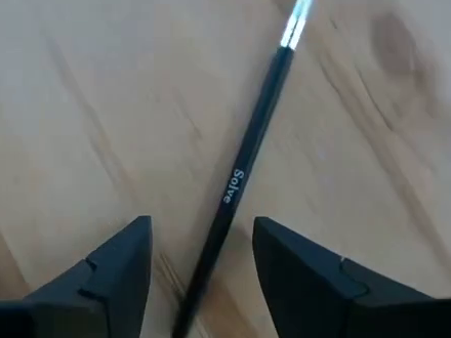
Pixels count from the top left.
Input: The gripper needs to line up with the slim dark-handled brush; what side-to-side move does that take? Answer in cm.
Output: 2.5 to the right
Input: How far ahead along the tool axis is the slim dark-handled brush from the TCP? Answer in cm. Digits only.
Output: 2.3
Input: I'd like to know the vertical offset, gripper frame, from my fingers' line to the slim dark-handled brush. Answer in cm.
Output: 5.0 up
